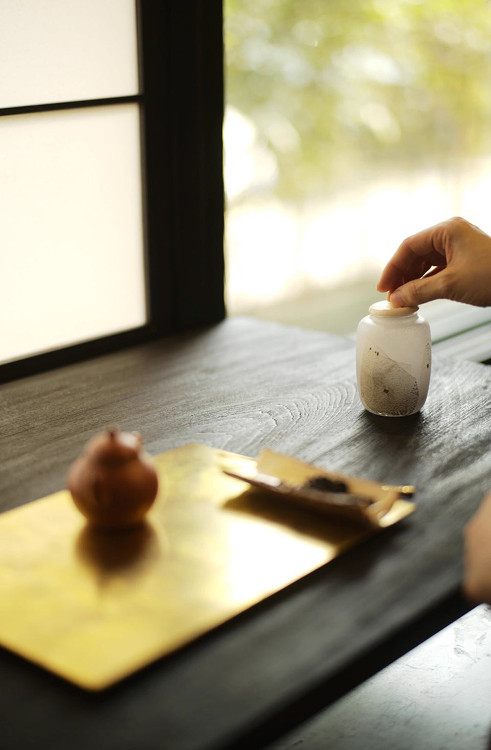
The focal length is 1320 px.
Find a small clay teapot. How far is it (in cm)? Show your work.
Position in the image: (113, 480)
Opposite edges: (112, 528), (115, 429)
Size in the image = sqrt((115 - 112)^2 + (528 - 429)^2) = 99 px
Physical size: about 8.2 cm
Depth = focal length * physical size / size in the image = 1320 * 8.2 / 99 = 109.3 cm
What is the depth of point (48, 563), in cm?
107.7
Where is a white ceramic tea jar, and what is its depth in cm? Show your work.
Position in the image: (393, 360)
Opposite edges: (389, 302), (394, 416)
Size in the image = sqrt((394 - 389)^2 + (416 - 302)^2) = 114 px
Physical size: about 11.8 cm
Depth = focal length * physical size / size in the image = 1320 * 11.8 / 114 = 136.6 cm
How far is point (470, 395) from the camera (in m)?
1.459
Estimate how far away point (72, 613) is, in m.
1.013
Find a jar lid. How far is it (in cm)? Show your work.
Position in the image: (391, 309)
Opposite edges: (369, 307), (416, 311)
Size in the image = sqrt((416 - 369)^2 + (311 - 307)^2) = 47 px
Physical size: about 4.9 cm
Depth = focal length * physical size / size in the image = 1320 * 4.9 / 47 = 137.6 cm
